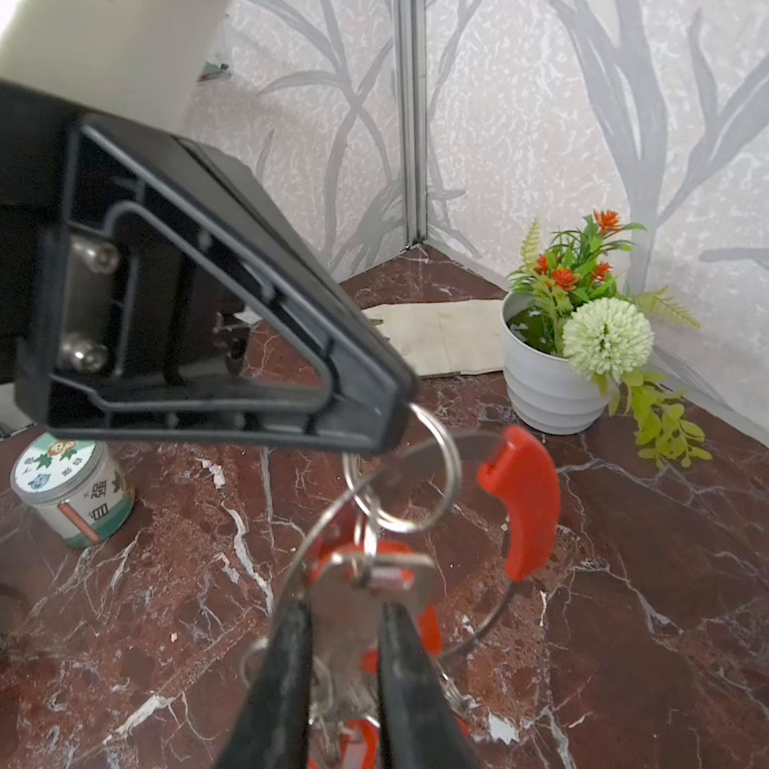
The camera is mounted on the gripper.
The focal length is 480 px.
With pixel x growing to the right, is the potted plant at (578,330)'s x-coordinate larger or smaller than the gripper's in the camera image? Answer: larger
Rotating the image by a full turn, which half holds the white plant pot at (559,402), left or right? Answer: right
